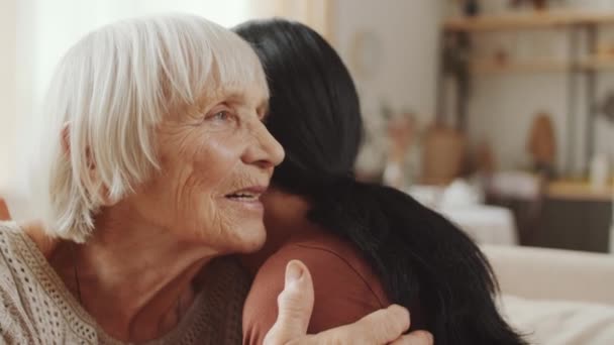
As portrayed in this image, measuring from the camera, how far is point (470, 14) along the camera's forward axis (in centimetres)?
630

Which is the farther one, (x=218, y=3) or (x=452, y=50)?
(x=452, y=50)

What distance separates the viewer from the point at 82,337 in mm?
1023

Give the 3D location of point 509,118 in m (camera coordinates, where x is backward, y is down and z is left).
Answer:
(-6.39, -0.46, -1.72)

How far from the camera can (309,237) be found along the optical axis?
102 cm

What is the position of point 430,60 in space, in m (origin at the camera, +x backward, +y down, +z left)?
(-6.21, -0.93, -1.02)

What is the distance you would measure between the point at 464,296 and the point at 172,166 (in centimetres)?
43

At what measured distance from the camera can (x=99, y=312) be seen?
108 cm

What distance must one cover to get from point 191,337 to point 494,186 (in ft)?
13.8

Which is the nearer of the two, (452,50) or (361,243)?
(361,243)

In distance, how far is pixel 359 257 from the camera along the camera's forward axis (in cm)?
100

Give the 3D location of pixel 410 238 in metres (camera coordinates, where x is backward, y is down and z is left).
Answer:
(-1.04, 0.09, -0.14)

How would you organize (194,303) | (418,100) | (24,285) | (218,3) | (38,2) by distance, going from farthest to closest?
(418,100), (218,3), (38,2), (194,303), (24,285)

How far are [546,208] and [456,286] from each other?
15.5 feet

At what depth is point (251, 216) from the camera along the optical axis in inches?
39.4

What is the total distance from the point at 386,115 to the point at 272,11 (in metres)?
1.63

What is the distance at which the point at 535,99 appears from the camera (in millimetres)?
6289

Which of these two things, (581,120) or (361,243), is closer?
(361,243)

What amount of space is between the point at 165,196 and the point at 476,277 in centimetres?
45

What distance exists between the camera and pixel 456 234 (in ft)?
3.62

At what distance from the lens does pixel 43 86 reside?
9.29 feet

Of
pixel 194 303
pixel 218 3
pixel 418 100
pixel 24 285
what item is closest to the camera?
pixel 24 285

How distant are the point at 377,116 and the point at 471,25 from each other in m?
1.46
